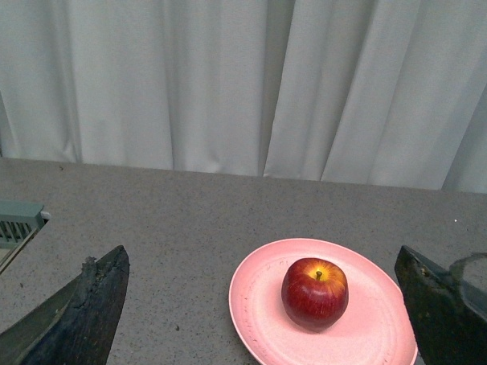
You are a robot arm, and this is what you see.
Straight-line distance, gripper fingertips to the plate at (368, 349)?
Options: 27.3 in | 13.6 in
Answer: 13.6 in
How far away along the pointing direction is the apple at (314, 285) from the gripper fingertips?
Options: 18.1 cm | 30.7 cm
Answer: 18.1 cm
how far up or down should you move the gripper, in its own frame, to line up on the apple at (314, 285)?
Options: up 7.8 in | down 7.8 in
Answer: down 7.8 in
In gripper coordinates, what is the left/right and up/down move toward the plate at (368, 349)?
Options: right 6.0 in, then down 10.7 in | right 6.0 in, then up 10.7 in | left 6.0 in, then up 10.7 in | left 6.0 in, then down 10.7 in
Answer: right 6.0 in, then down 10.7 in
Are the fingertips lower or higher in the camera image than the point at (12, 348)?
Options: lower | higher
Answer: higher
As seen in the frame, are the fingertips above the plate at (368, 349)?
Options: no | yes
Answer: yes
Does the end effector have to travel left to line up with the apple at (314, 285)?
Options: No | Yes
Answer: No
